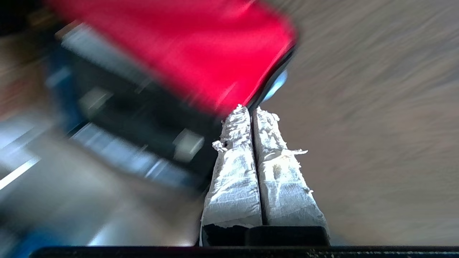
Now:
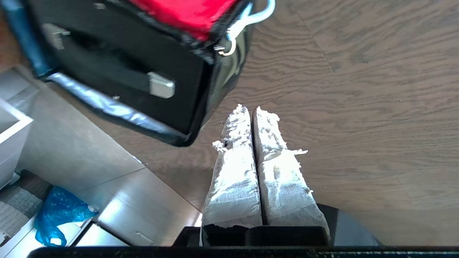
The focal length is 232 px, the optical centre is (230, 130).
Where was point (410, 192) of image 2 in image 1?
[398, 229]
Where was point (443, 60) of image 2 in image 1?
[413, 124]
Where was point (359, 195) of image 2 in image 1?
[353, 233]
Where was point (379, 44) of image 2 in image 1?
[364, 111]
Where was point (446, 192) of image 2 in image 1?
[428, 228]
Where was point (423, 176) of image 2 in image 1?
[408, 215]
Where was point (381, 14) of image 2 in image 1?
[365, 90]
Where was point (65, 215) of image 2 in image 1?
hidden
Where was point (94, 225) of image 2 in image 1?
out of view
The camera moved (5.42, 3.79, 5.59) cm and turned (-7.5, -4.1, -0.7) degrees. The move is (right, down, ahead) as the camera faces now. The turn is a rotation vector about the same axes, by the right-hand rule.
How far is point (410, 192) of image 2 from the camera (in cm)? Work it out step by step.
In image 1: (398, 229)
Lens distortion: small
With the camera's turn undone = (398, 229) rotated by (7.5, 4.1, 0.7) degrees = (415, 201)
Shift in y = 201 − 192 = 9 px, too small to triangulate
Depth ≈ 48.1 cm
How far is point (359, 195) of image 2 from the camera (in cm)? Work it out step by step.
In image 1: (353, 233)
Lens distortion: small
With the camera's turn undone = (353, 233) rotated by (7.5, 4.1, 0.7) degrees = (367, 203)
Shift in x = 367 − 359 = 8 px, too small to triangulate
Depth ≈ 54.9 cm
